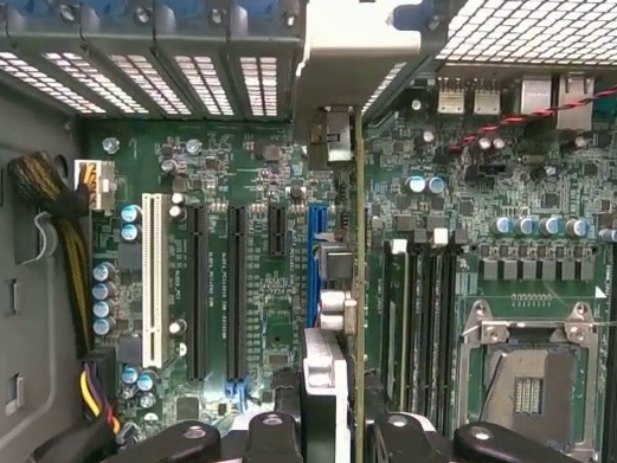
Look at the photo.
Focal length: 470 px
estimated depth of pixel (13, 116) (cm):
17.8
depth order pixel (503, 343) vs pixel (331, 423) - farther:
pixel (503, 343)
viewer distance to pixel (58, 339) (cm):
21.5
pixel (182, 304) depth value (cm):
23.8
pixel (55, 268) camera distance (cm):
21.3
